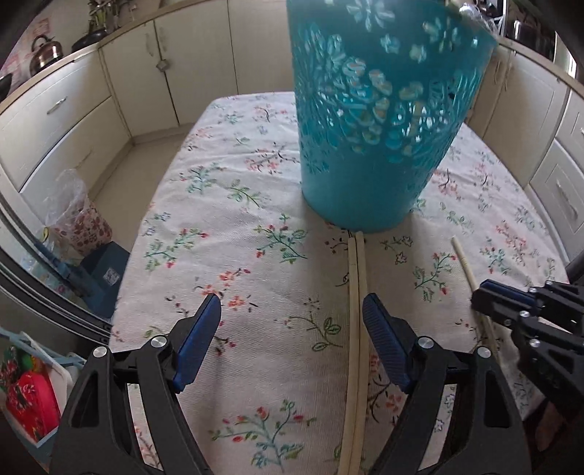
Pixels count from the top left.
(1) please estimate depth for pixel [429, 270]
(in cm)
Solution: 14.4 cm
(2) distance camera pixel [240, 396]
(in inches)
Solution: 3.9 in
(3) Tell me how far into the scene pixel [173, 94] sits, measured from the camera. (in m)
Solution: 0.874 m
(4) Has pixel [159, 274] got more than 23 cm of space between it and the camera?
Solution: no
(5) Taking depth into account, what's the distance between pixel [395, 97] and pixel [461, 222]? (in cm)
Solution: 16.1 cm
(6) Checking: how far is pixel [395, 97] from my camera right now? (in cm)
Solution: 7.5 cm
